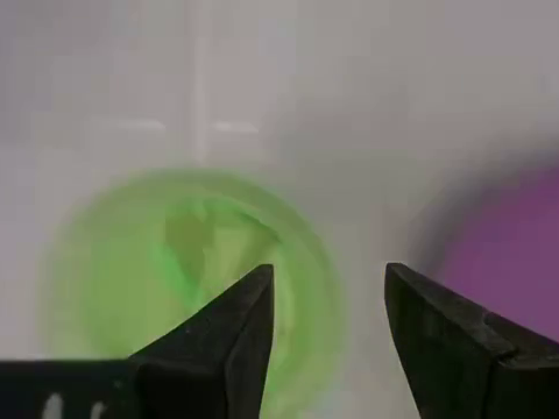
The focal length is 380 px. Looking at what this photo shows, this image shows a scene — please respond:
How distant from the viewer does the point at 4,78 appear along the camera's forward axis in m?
0.18

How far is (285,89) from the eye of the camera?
175mm

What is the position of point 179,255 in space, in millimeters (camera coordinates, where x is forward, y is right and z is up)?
(187, -48, -22)

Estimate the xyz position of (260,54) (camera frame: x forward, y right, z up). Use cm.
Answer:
(17.3, -0.9, 7.1)

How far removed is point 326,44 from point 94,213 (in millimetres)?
135

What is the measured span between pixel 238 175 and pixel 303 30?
2.84 inches

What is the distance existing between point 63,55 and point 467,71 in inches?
7.30

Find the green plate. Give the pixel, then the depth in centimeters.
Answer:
(191, 274), 18.8 centimeters

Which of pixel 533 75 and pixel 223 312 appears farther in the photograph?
pixel 533 75

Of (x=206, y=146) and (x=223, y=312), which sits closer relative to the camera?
(x=223, y=312)

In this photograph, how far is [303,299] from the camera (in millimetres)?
189

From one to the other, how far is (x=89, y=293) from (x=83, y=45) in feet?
0.38

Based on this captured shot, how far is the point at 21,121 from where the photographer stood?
17.9 cm

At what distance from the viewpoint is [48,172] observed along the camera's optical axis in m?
0.18

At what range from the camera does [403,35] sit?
0.558 ft

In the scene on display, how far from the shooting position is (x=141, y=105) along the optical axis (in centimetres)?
17.7

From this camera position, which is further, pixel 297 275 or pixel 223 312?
pixel 297 275

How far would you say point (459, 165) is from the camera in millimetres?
179
